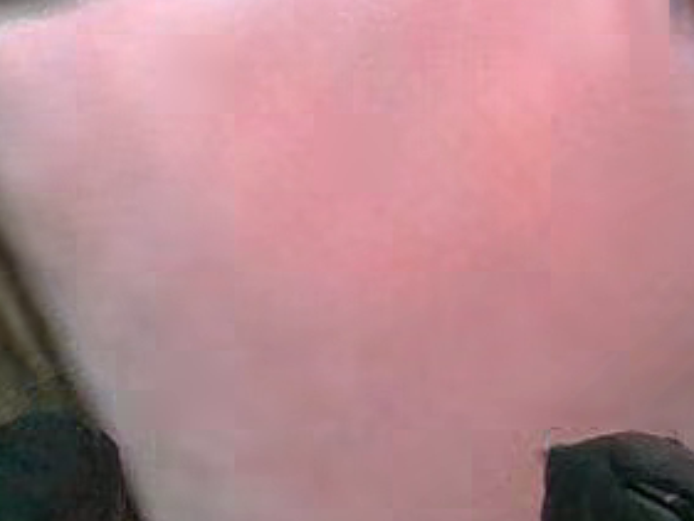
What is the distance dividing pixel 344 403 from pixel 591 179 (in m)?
0.086

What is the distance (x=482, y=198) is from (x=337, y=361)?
5.6cm

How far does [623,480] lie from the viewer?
3.45 inches

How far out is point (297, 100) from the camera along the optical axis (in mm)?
258

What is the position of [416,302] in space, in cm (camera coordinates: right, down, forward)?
(1.8, 1.2, 26.5)

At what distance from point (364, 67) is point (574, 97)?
0.173ft

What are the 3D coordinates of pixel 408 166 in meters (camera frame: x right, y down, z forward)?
(0.015, -0.023, 0.260)

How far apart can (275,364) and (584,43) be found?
0.111 m

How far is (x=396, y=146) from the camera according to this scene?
0.260 metres

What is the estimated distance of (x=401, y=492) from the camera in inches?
10.83

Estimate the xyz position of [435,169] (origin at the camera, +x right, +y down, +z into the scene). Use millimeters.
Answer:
(22, -22, 261)

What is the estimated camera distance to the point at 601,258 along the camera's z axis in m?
0.268

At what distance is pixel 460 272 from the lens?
0.266 metres

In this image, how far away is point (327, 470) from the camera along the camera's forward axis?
0.277 meters

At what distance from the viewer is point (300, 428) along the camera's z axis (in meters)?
0.274

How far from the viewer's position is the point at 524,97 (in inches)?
10.32
